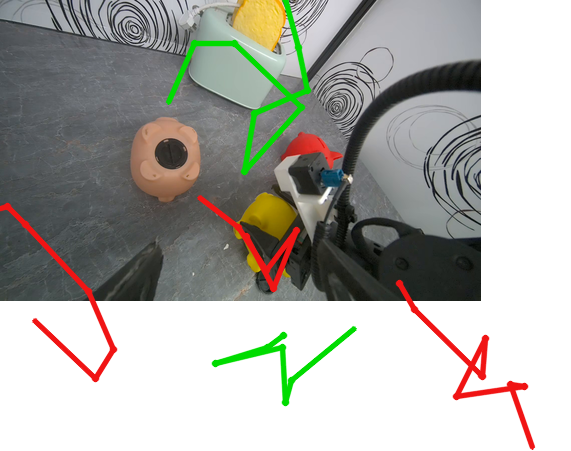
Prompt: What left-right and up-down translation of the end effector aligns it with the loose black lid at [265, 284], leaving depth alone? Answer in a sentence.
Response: That's 4.5 centimeters right and 23.3 centimeters down.

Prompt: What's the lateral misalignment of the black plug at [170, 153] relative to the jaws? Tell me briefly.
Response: 9.8 centimeters left, roughly.

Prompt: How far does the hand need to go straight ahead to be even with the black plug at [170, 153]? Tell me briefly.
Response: 15.3 centimeters along the approach axis.

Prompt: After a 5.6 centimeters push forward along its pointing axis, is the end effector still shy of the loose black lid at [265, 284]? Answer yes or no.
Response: Yes.

